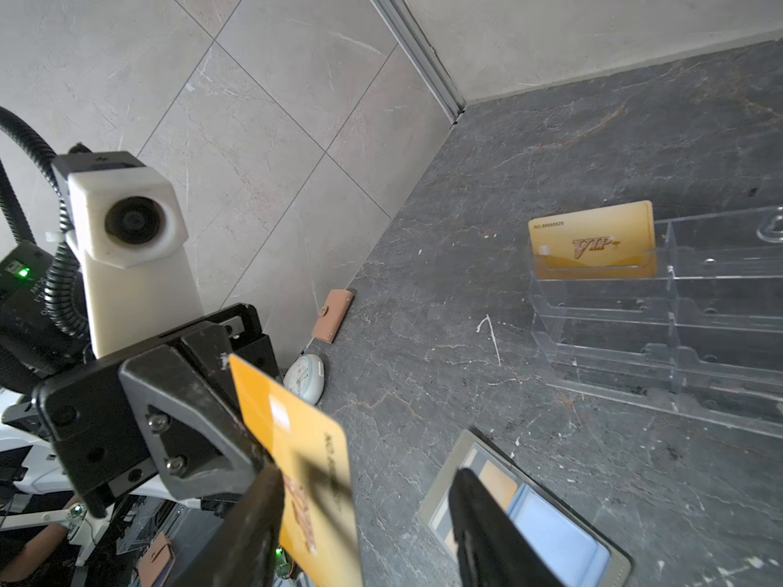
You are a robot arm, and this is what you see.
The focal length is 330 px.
left or right for the gold-orange credit card at pixel (301, 437)

Left

What is the two-direction offset between the gripper axis and the gold card at pixel (601, 237)? No need to be exact.

Right 18 cm, then up 1 cm

From the tips of the fingers, how far forward along the approach axis is the gold card at pixel (601, 237)? No need to be exact.

19 cm

In the wrist-mounted camera's frame, is an up or a down shift needed to point at the gold-orange credit card at pixel (301, 437)?

Up

